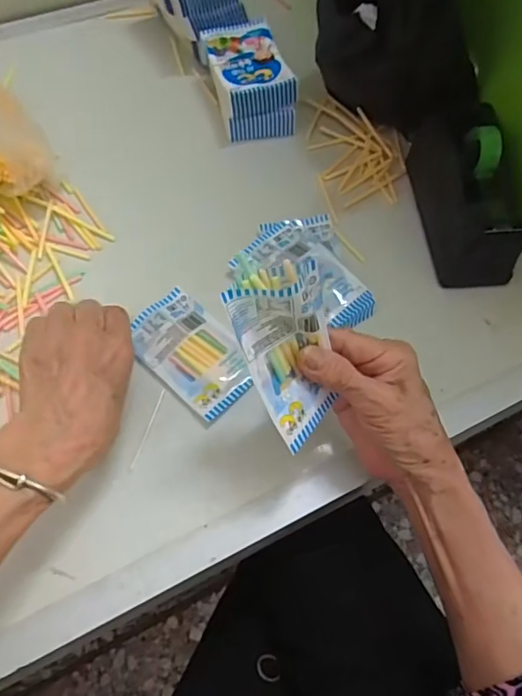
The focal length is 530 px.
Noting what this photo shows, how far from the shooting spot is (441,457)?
12.52 inches

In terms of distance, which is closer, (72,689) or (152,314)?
(152,314)

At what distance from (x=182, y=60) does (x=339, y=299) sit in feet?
1.183

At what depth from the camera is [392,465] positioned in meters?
0.327

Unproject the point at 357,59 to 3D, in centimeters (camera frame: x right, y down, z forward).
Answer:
(8.2, -24.6, 45.4)

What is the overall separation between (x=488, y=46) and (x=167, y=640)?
92.4cm

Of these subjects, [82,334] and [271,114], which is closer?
[82,334]

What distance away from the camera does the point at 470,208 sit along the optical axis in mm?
418

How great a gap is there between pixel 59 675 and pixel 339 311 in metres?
0.802

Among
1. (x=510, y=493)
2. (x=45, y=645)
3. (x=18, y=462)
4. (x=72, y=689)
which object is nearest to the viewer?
(x=18, y=462)

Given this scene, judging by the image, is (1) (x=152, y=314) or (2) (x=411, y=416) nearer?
(2) (x=411, y=416)

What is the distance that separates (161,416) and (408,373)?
0.181 m

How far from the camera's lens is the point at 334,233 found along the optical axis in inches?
18.77

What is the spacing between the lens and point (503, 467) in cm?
103.5

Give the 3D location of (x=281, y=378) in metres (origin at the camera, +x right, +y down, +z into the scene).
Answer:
(0.012, 0.018, 0.312)

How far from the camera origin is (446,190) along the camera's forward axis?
435mm

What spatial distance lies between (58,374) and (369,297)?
0.798ft

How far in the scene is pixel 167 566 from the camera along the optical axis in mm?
346

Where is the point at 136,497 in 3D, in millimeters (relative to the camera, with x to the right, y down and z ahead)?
(-87, 104, 372)

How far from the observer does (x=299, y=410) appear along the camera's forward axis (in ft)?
1.036

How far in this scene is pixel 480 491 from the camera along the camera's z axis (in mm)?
1042

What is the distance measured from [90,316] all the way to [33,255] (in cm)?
12.3

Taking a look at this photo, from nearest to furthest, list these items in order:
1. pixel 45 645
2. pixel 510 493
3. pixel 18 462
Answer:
pixel 18 462 → pixel 45 645 → pixel 510 493
